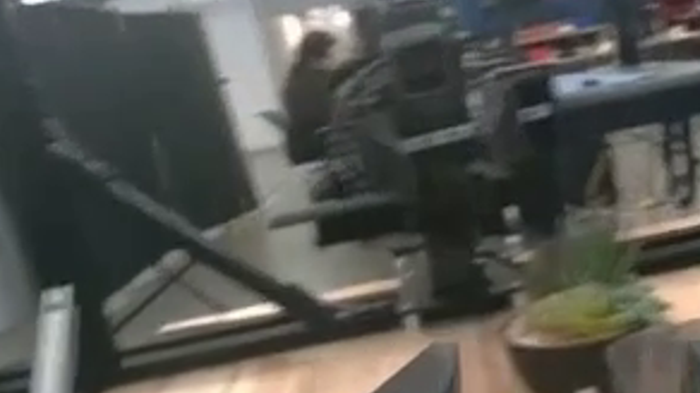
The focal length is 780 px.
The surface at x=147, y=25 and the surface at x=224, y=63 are 0.5m apart.
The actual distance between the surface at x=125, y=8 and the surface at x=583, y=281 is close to 4.9m.
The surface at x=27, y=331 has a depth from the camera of 4.3m.
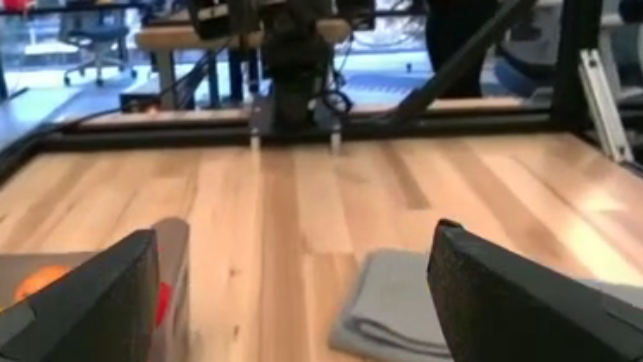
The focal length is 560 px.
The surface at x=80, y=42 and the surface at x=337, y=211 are 4.3m apart.
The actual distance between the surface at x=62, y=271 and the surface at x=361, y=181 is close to 0.4m.
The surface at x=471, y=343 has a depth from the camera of 0.1m.
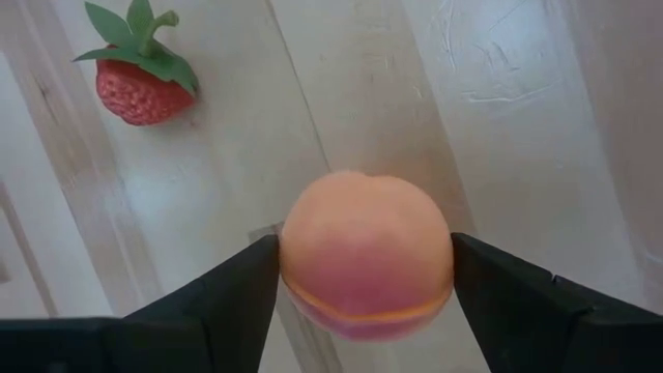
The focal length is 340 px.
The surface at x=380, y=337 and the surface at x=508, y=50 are 0.1m apart.
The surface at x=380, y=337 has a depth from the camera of 0.1m.
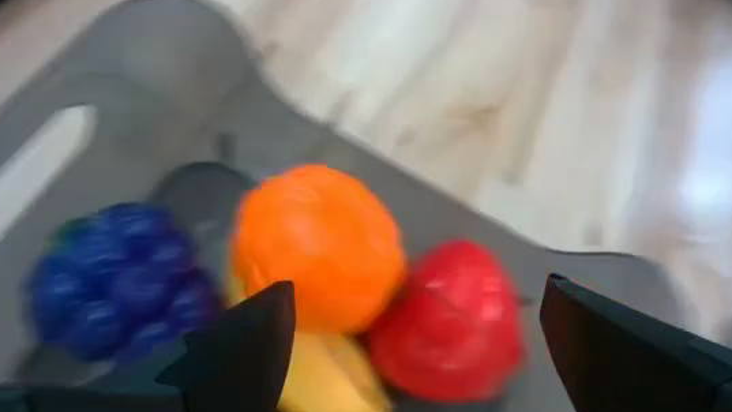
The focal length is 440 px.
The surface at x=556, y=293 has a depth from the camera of 0.1m.
